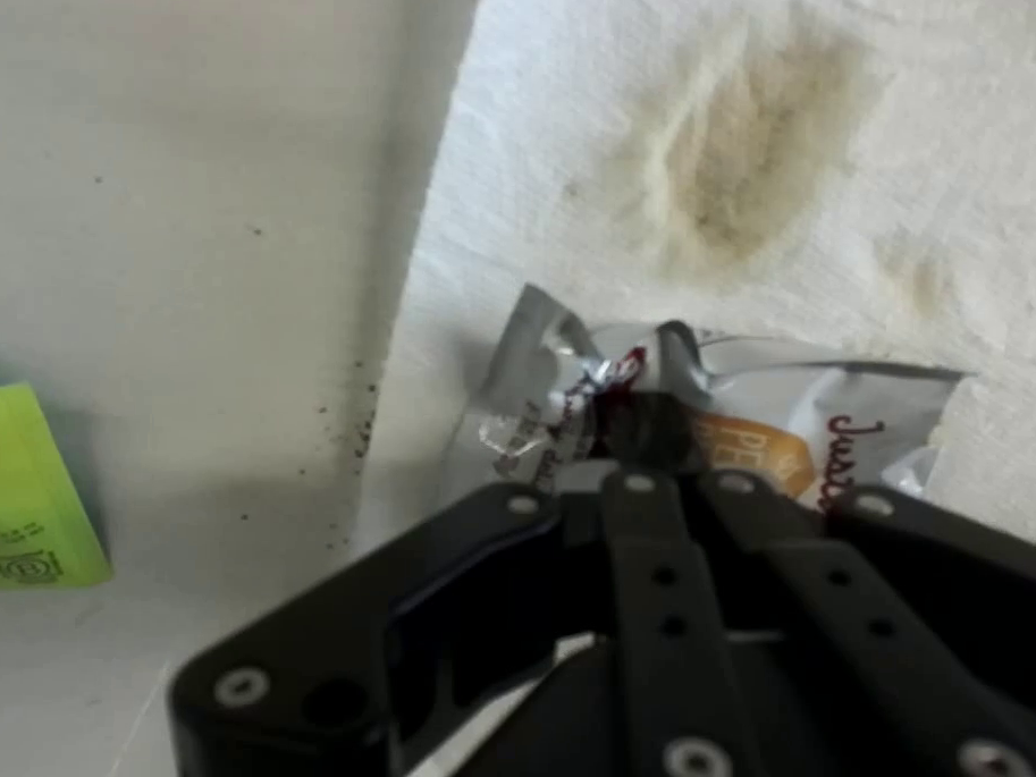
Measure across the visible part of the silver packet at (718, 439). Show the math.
Actual span ≈ 9.8 cm
Edge pixels: (479, 391), (925, 481)
Span in the image = √((925 − 479)² + (481 − 391)²) = 455 px
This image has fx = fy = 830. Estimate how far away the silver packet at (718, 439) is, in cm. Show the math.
Depth = focal length × actual span / span in the image = 830 × 9.8 / 455 = 17.9 cm
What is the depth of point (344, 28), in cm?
14.6
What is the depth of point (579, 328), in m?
0.162
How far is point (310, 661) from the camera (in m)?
0.090
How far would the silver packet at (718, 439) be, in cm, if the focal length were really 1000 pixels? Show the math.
Depth = focal length × actual span / span in the image = 1000 × 9.8 / 455 = 21.5 cm
